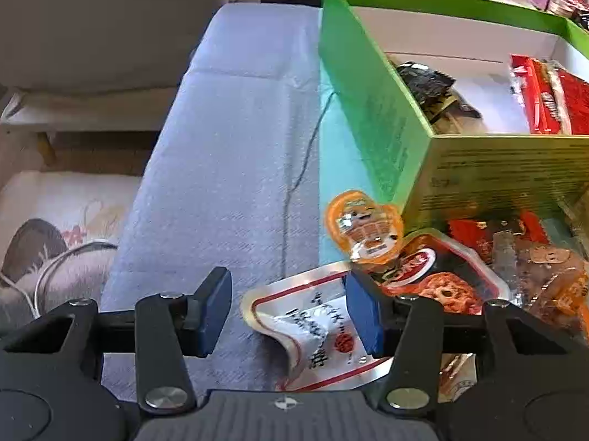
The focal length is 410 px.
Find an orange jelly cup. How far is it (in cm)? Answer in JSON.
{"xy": [363, 223], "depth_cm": 20.0}
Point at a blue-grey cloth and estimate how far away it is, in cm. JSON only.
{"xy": [231, 144], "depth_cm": 25.9}
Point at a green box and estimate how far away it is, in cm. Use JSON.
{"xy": [528, 166], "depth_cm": 18.6}
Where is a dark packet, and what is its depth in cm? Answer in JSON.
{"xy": [429, 83], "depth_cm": 27.6}
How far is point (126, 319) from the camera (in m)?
0.088
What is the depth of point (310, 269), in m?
0.196
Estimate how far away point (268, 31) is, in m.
0.379
